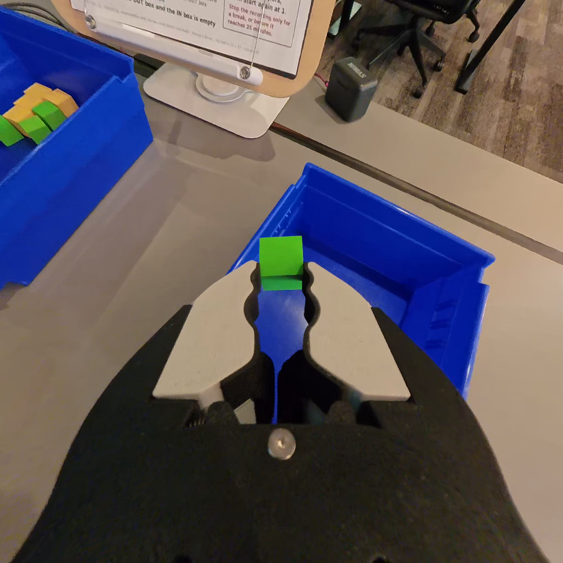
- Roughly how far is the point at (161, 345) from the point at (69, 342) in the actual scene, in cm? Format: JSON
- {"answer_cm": 27.2}
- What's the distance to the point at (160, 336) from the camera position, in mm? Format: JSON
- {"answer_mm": 80}
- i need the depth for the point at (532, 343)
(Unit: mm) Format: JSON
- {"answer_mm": 316}
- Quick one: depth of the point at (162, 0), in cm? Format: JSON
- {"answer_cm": 26.6}
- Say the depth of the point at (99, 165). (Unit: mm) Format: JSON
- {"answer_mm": 295}
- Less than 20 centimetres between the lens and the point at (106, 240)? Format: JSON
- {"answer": false}
